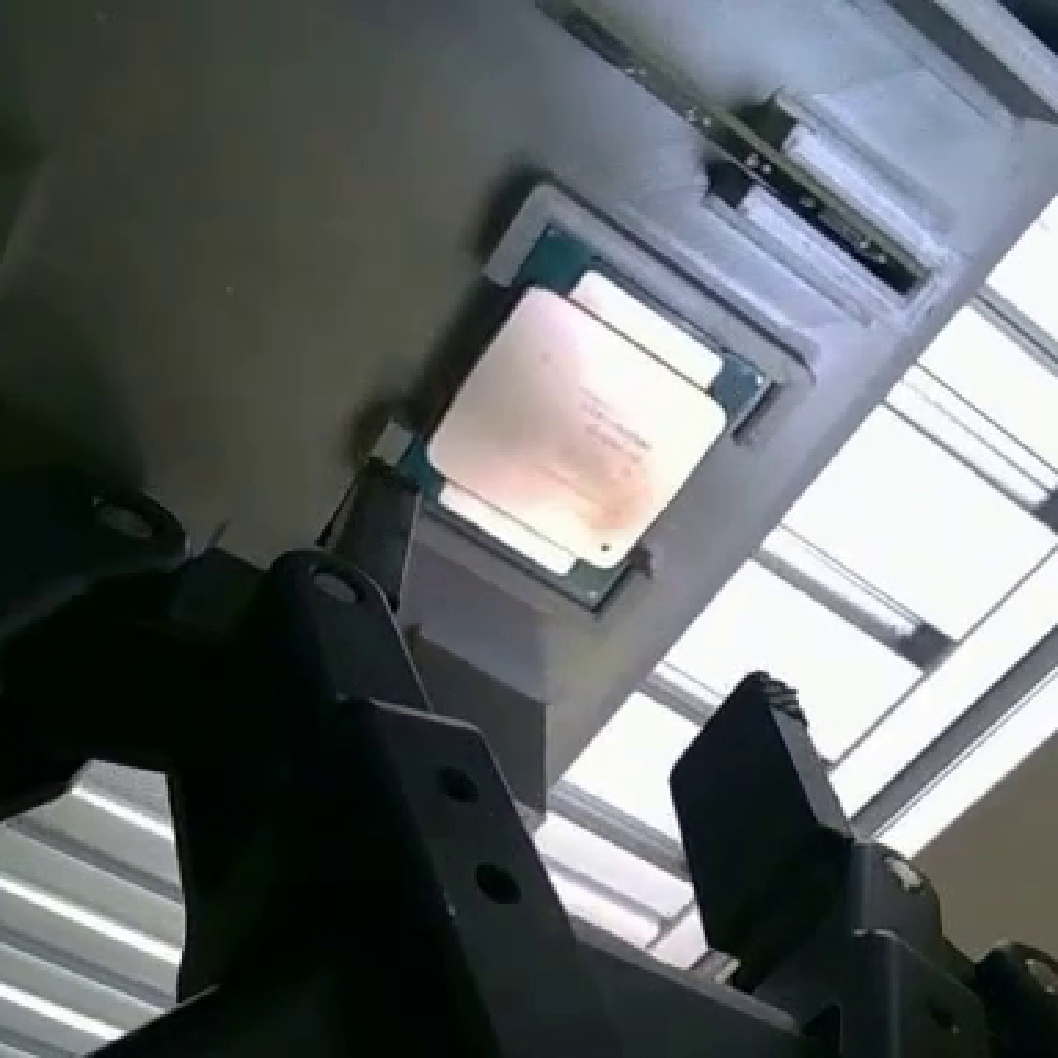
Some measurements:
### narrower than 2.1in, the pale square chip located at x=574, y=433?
Yes.

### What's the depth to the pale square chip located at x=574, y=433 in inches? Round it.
7in.

